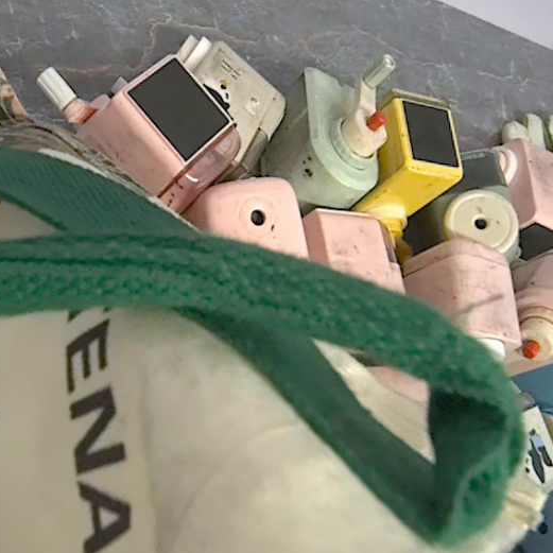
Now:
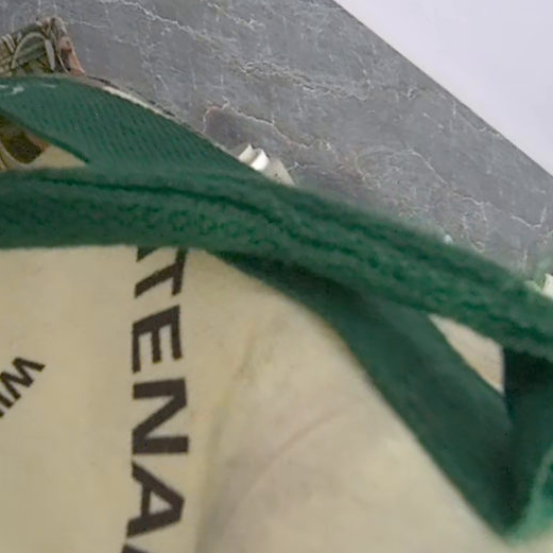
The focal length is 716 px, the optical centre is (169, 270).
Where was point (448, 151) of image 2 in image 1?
[396, 26]
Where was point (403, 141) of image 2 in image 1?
[348, 24]
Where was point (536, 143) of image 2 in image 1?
[484, 5]
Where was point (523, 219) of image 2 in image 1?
[492, 74]
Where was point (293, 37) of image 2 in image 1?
out of view
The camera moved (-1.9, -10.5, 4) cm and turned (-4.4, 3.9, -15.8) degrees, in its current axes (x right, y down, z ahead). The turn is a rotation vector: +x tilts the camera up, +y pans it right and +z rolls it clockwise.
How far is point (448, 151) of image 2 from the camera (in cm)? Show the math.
Match in image 1: (396, 26)
Lens distortion: small, but non-square pixels can throw off triangulation
Depth by eye ≈ 61.0 cm
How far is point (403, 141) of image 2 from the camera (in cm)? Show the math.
Match in image 1: (348, 24)
Lens distortion: small, but non-square pixels can throw off triangulation
Depth by eye ≈ 56.8 cm
